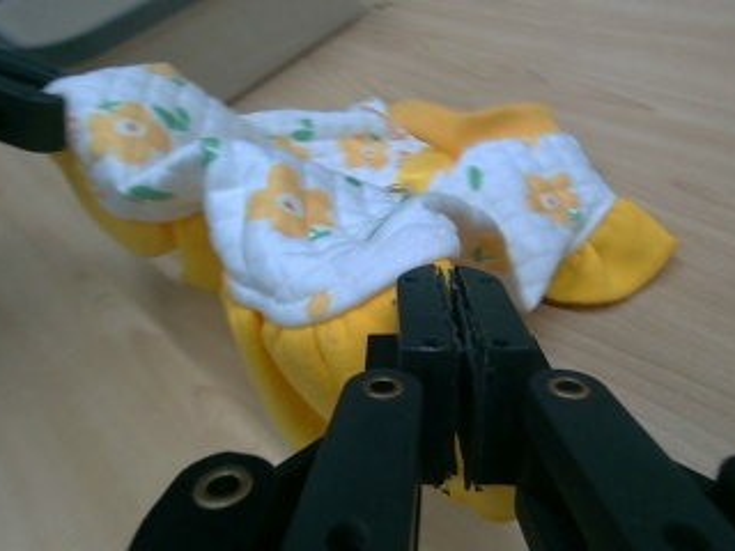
grey bin position in the image ... (180, 28)
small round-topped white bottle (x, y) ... Small round-topped white bottle not found.
